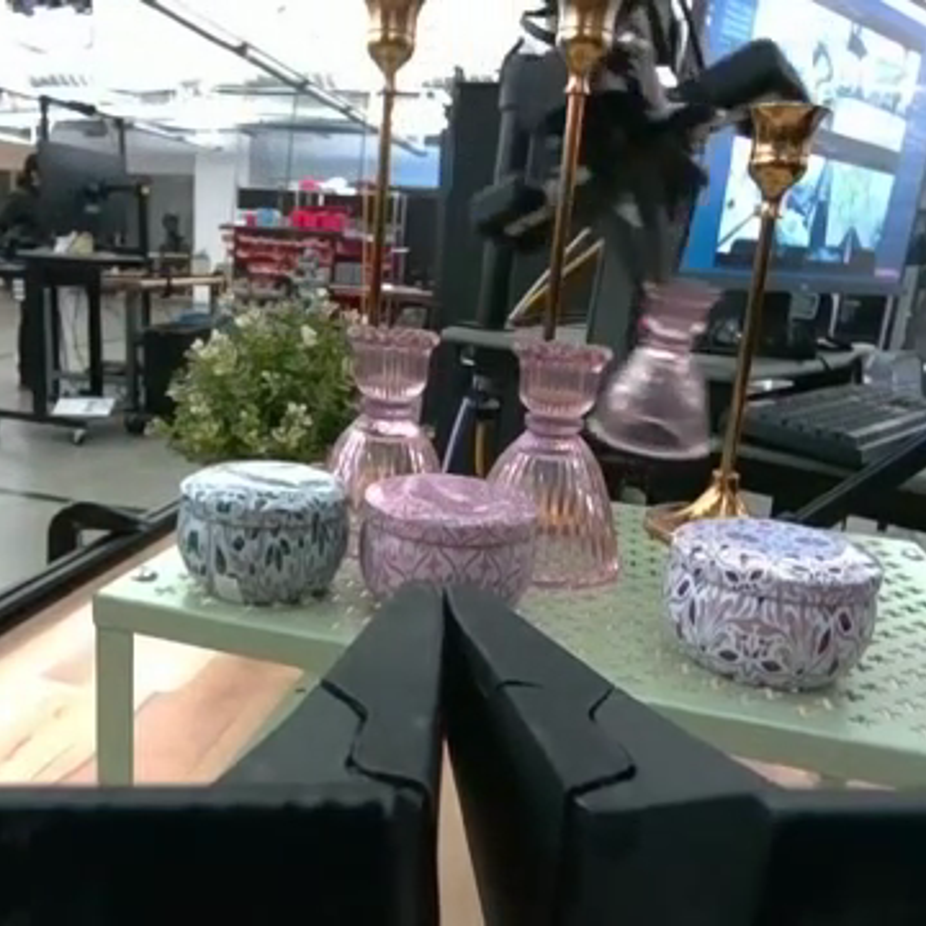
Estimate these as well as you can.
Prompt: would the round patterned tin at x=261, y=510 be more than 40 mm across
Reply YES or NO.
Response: YES

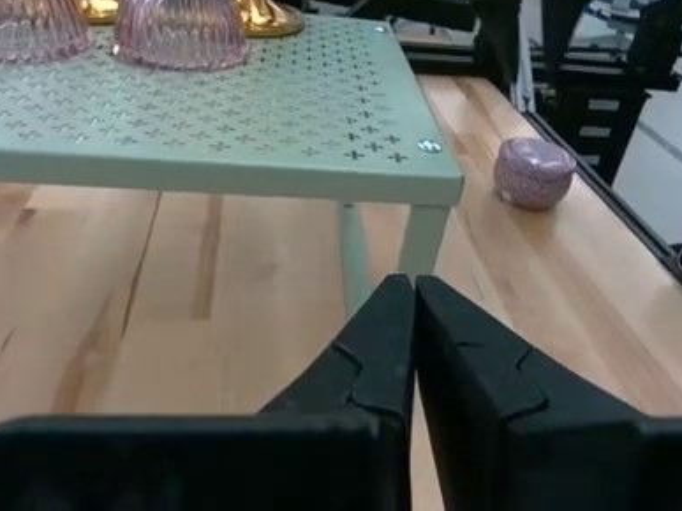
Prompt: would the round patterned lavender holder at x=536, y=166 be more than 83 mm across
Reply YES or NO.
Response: NO

